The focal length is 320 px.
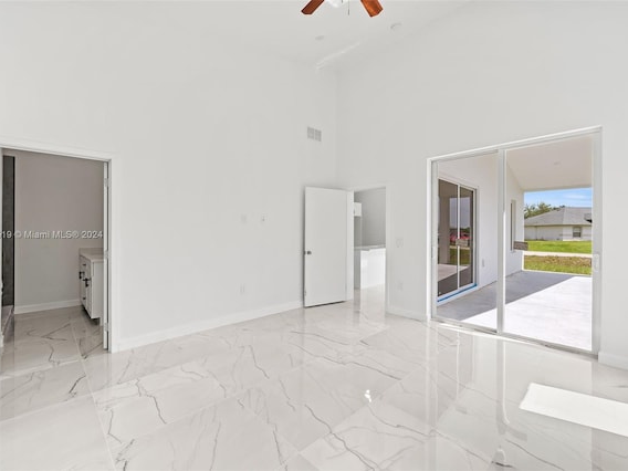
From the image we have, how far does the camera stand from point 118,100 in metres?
3.49

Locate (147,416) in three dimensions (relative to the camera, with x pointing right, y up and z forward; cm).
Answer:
(-116, -126, 225)

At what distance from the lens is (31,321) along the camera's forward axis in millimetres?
4464

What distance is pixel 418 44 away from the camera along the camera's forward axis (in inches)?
177

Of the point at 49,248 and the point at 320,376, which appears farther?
the point at 49,248

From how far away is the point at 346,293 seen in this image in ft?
18.9

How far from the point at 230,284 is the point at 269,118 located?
8.18ft

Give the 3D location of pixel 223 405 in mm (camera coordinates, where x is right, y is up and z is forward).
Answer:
(-667, -1258, 2385)

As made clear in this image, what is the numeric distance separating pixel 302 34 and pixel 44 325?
5.23 meters

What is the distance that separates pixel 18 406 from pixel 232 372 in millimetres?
1541

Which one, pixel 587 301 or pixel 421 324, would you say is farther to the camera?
pixel 421 324

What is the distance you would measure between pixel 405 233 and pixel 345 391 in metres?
2.71

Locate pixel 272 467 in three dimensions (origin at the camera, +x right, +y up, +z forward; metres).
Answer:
(-0.23, -1.27, 1.77)

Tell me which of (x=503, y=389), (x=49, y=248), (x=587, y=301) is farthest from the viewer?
(x=49, y=248)

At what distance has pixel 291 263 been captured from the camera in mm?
5115

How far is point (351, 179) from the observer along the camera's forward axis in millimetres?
5498

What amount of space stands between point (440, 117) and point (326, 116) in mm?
2037

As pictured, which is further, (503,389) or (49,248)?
(49,248)

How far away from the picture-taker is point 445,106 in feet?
13.9

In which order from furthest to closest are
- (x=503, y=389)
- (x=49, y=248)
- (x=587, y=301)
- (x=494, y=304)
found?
(x=49, y=248) → (x=494, y=304) → (x=587, y=301) → (x=503, y=389)

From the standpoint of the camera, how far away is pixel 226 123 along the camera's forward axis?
4.34m

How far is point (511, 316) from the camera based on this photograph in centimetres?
386

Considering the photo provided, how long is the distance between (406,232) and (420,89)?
79.5 inches
